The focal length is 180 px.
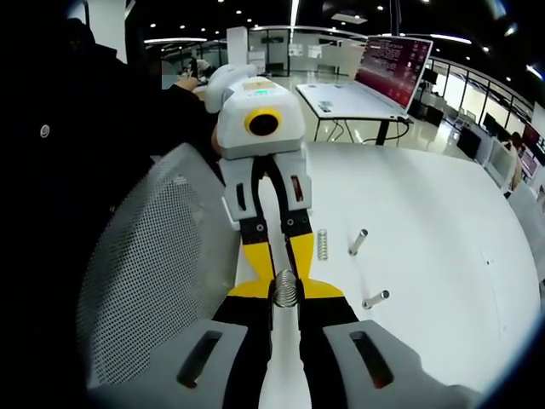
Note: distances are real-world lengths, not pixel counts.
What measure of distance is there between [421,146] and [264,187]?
121.58 inches

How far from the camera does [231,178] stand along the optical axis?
15.6cm

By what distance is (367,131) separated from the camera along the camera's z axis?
2043 millimetres

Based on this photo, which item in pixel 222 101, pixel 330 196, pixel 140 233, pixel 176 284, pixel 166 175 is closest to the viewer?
pixel 222 101

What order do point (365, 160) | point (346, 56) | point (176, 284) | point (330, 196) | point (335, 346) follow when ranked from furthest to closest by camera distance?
point (346, 56) → point (365, 160) → point (330, 196) → point (176, 284) → point (335, 346)

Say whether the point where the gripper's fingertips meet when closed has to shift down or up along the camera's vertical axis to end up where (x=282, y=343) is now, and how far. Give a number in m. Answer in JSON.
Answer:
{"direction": "down", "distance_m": 0.122}

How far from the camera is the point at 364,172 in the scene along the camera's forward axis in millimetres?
426

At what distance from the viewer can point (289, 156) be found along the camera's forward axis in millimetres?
166

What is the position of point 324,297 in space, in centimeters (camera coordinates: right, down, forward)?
(2.3, 4.9, 8.1)

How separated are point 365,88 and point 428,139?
3349 mm

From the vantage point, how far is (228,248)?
0.288m

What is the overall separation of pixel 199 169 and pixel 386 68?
0.596 m

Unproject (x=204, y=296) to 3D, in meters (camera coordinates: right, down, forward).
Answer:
(-0.107, 0.136, 0.216)

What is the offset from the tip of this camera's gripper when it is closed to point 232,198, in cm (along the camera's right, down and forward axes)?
(-4.5, -6.5, 2.7)

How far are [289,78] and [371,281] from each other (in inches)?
202.15

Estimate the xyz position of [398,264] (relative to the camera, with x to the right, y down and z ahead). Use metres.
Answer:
(0.204, 0.107, 0.245)

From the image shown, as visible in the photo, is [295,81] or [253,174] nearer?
[253,174]

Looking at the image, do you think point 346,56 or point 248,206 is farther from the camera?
point 346,56

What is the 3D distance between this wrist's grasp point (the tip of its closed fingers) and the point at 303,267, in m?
0.023

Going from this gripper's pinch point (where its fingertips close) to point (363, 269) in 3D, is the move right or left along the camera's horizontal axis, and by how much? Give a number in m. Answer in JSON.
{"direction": "right", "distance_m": 0.128}

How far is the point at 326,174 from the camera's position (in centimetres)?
42.1

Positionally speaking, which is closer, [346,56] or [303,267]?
[303,267]

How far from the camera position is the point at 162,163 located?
0.649 ft

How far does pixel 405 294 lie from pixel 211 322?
29.0cm

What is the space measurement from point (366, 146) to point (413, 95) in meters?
0.247

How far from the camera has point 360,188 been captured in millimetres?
383

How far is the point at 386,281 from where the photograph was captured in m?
0.228
